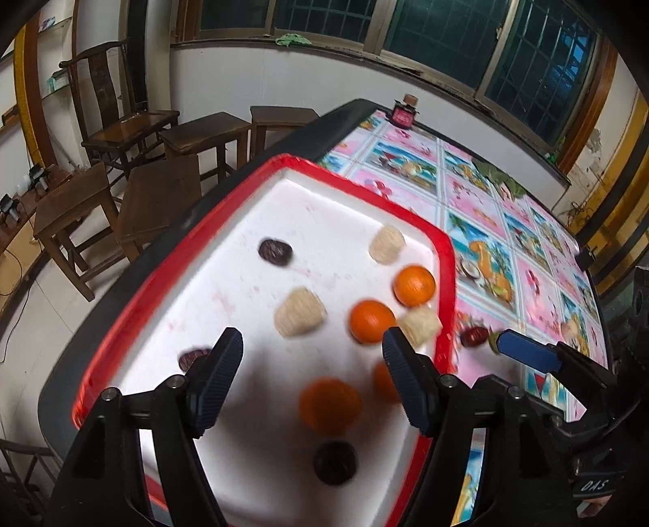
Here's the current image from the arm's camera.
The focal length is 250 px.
quick check: the point at x=165, y=88 or the point at x=414, y=159 closer to cam?
(a) the point at x=414, y=159 (b) the point at x=165, y=88
=> a
Distance from camera: which is greater, the point at x=488, y=232 or the point at x=294, y=350?
(a) the point at x=294, y=350 (b) the point at x=488, y=232
=> b
Is it the point at x=184, y=352 or the point at x=357, y=235 that's farther from the camera?
(a) the point at x=357, y=235 (b) the point at x=184, y=352
=> a
For this image, determine the depth of the point at x=400, y=406.
(a) 30 cm (b) 15 cm
=> b
